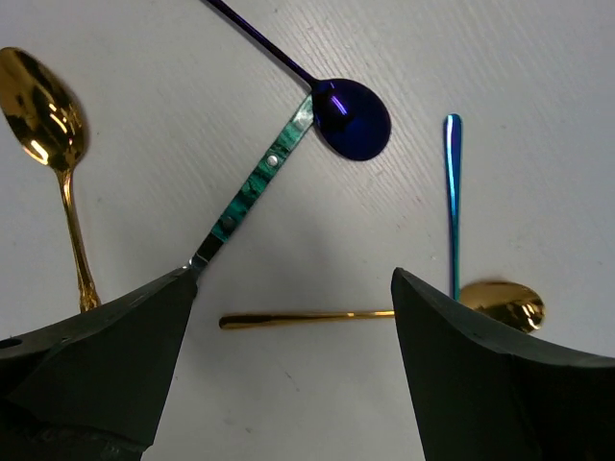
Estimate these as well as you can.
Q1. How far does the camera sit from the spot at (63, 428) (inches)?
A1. It's 2.8 in away.

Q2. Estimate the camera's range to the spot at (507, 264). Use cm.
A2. 25.0 cm from the camera.

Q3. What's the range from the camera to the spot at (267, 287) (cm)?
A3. I'd say 25.2 cm.

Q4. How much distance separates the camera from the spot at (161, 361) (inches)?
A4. The spot at (161, 361) sits about 4.7 in away.

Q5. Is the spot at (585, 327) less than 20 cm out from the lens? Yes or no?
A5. no

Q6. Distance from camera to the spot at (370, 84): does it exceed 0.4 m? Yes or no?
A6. no

